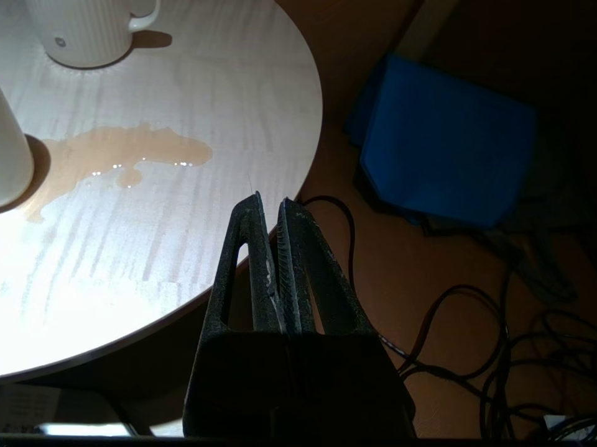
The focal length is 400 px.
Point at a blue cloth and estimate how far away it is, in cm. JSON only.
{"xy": [442, 134], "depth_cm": 64.7}
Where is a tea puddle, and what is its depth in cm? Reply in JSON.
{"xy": [105, 151], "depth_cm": 34.7}
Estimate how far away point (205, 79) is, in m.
0.40
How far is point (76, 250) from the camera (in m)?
0.29
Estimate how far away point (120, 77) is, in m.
0.40
